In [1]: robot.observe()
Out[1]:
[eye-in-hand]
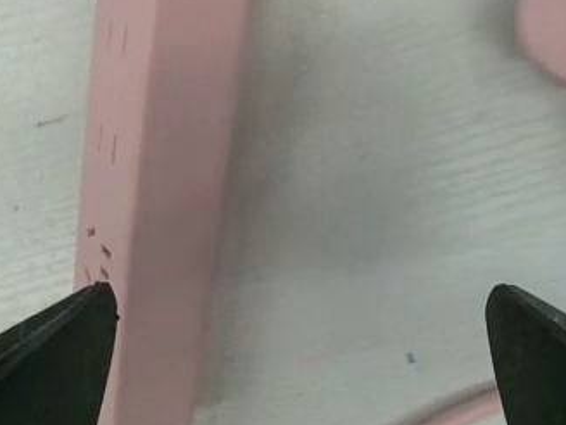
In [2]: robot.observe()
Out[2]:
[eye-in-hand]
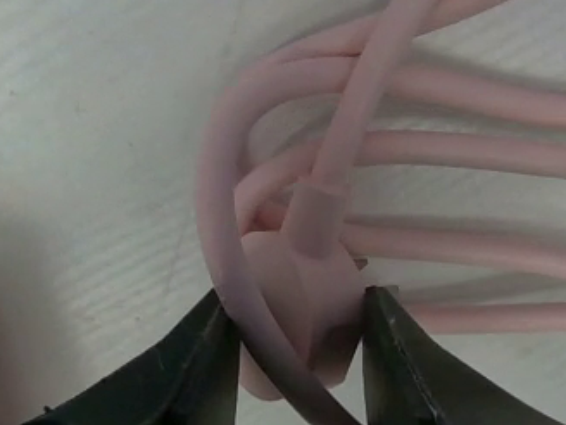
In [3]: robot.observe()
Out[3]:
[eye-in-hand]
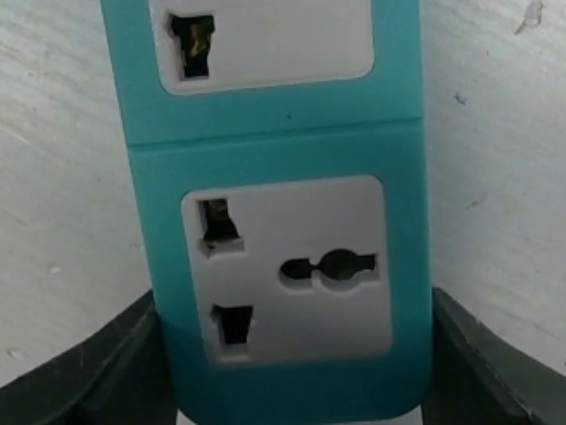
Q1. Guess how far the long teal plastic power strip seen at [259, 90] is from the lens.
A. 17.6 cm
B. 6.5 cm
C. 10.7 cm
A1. C.

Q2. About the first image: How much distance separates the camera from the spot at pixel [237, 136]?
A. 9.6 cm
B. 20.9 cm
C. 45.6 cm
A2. B.

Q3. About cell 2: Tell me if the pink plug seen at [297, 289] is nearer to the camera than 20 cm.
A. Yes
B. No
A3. A.

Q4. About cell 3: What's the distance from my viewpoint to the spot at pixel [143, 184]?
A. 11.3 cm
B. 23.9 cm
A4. A.

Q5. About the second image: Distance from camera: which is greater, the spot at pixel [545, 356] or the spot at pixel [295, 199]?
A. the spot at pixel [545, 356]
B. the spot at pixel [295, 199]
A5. A.

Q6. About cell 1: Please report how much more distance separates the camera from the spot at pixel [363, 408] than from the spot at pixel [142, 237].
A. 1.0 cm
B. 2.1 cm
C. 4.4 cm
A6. C.

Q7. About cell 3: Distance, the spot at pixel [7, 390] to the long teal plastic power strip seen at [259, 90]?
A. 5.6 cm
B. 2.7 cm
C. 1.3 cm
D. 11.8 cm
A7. A.

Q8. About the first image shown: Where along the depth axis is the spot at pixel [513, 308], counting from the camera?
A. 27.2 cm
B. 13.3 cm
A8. B.

